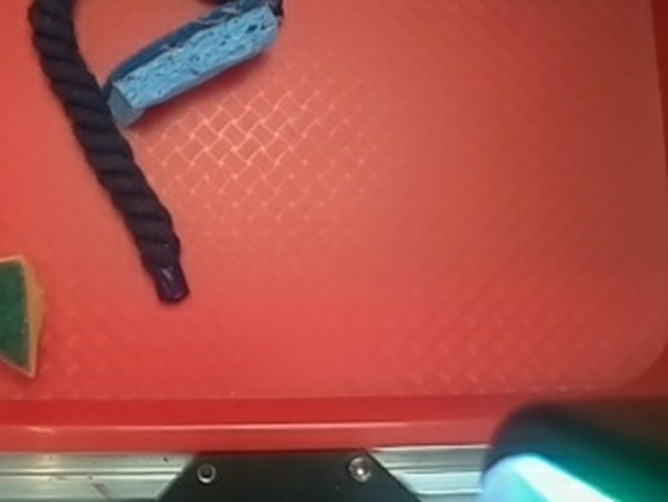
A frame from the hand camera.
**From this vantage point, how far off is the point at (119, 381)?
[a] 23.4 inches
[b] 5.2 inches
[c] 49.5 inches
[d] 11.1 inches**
[d] 11.1 inches

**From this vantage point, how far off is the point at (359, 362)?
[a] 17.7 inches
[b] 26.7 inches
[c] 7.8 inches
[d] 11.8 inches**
[d] 11.8 inches

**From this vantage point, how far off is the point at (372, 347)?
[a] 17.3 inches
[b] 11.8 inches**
[b] 11.8 inches

